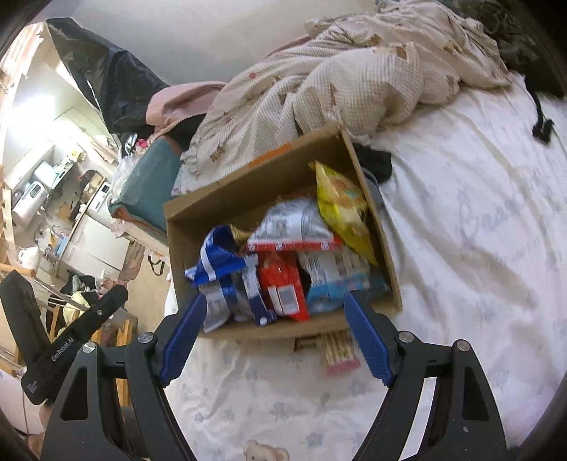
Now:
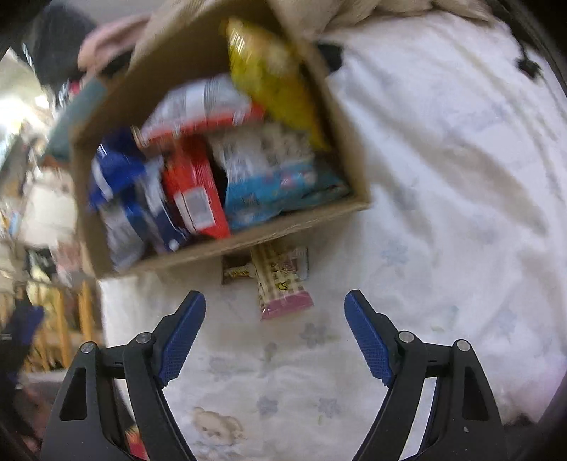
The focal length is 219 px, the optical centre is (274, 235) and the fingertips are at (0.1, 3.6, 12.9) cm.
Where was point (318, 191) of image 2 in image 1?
[371, 291]
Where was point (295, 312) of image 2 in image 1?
[348, 372]
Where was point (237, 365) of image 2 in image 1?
[295, 409]
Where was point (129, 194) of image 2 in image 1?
[227, 278]
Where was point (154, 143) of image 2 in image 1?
[258, 249]
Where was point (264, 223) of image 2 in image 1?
[331, 311]
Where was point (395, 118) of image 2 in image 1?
[428, 230]
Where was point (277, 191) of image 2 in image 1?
[344, 292]
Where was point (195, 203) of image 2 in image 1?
[286, 296]
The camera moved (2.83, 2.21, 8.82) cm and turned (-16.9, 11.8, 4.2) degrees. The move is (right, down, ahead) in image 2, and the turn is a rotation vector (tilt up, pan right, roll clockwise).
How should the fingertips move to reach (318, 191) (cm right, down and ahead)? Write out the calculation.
Match in image 1: (371, 291)
Lens distortion: too large to triangulate
Estimated depth ≈ 17.3 cm
Right of the camera ≈ 3.6 cm
Down from the camera ≈ -3.6 cm
Offset = (right, down, depth) - fingertips = (3.6, -3.6, 17.3) - (0.1, 3.6, 12.9) = (3.5, -7.2, 4.4) cm
Between the fingers? no
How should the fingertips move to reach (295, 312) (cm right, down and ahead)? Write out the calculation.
Match in image 1: (348, 372)
Lens distortion: too large to triangulate
Estimated depth ≈ 18.1 cm
Right of the camera ≈ 1.8 cm
Down from the camera ≈ 6.7 cm
Offset = (right, down, depth) - fingertips = (1.8, 6.7, 18.1) - (0.1, 3.6, 12.9) = (1.7, 3.1, 5.2) cm
Between the fingers? no
